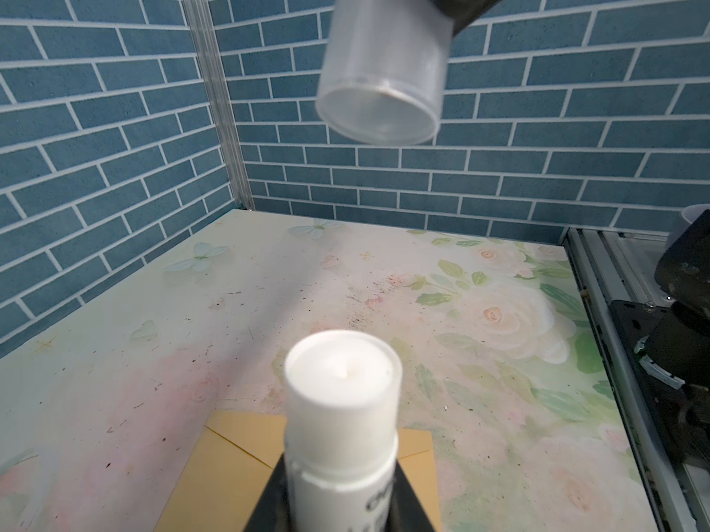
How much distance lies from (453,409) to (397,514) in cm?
26.1

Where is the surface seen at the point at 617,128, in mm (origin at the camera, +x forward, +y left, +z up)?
(499, -391, 190)

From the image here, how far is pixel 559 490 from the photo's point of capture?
0.24m

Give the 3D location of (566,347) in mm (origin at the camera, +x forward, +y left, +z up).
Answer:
(362, -246, -92)

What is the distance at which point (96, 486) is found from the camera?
0.24 m

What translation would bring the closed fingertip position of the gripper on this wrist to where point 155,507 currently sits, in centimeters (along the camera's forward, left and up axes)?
(13.6, 16.1, -13.2)

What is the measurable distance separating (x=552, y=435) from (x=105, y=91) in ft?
2.43

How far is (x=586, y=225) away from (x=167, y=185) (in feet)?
2.64

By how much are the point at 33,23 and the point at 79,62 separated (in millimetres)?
54

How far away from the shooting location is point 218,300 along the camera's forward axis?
0.45 metres

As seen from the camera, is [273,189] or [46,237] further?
[273,189]

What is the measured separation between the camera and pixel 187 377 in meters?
0.33

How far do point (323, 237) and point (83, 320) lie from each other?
0.41 meters

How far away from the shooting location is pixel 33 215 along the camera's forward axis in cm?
40.4

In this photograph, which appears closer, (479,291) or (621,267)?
(479,291)

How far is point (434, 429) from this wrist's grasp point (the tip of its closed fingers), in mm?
226

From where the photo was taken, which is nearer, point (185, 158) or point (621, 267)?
point (621, 267)

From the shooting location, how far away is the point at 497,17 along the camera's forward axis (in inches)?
18.99

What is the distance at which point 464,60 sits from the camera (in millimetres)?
517

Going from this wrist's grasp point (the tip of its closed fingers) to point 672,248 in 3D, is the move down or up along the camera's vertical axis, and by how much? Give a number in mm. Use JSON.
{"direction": "up", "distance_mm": 72}

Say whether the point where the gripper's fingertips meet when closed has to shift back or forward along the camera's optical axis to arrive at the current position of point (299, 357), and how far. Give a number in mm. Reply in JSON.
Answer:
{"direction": "back", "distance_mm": 30}

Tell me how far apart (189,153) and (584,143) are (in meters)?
0.73

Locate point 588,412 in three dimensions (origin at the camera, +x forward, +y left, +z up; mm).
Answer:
(295, -224, -133)

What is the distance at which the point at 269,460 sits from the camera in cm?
25.3

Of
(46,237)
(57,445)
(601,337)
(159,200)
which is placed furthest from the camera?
(159,200)

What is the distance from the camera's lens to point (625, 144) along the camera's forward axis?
19.92 inches

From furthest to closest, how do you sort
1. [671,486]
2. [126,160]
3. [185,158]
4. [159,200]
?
[185,158]
[159,200]
[126,160]
[671,486]
